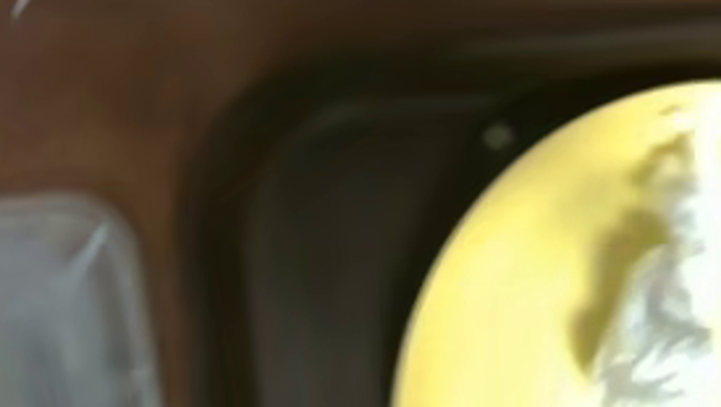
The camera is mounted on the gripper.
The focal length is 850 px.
Depth estimate for the point at column 682, row 40, please. Use cm. -> 24.2
Tell me how far into the scene the point at column 334, row 82 sits, measured from the camera. Use cm. -> 24.5
If you measured straight from the point at column 473, row 198 to the point at column 664, row 32 with a ruler, what would you get (cm)? -> 7.7
Can you tell how far the point at column 473, row 198 is from the camera (cm)? -> 23.7
Work out how far the point at column 648, row 334 is from the camera's viewpoint. Use cm. -> 20.0
